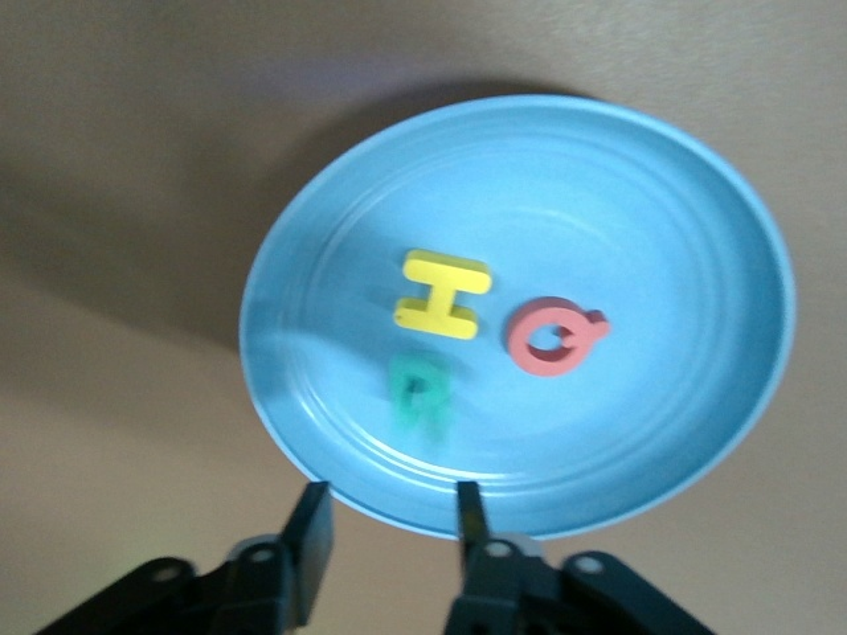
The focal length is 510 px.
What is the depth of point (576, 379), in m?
0.214
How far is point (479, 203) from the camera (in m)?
0.174
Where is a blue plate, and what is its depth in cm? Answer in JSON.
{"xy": [589, 204], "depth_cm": 17.3}
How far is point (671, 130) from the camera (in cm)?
13.9
